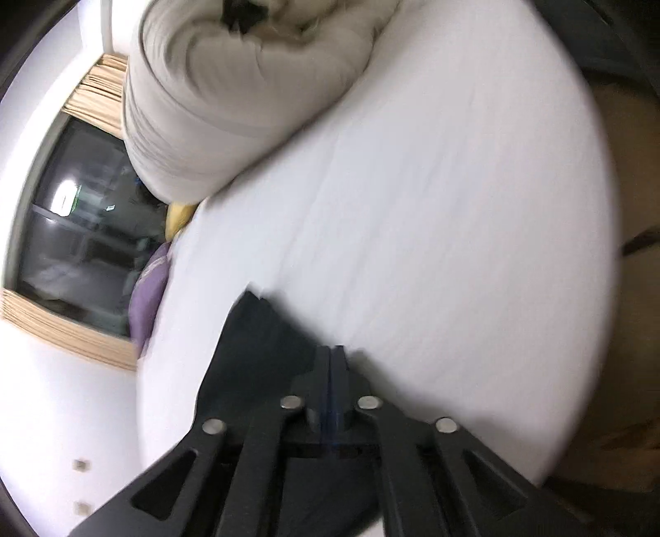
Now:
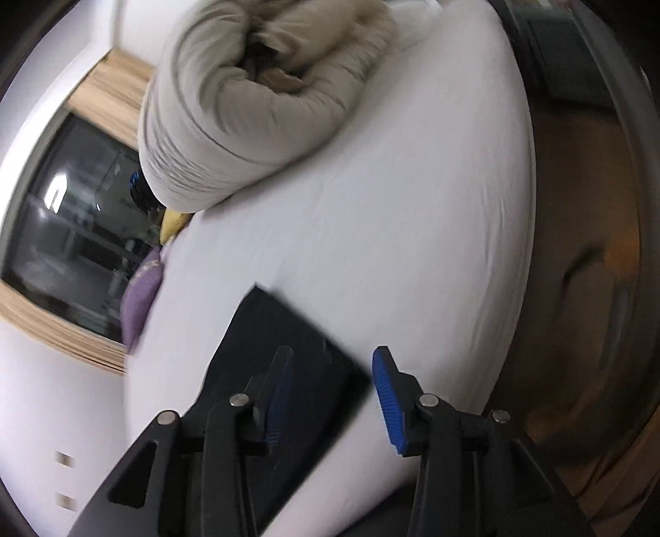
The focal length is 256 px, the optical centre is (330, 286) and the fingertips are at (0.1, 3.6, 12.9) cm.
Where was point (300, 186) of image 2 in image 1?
[303, 158]
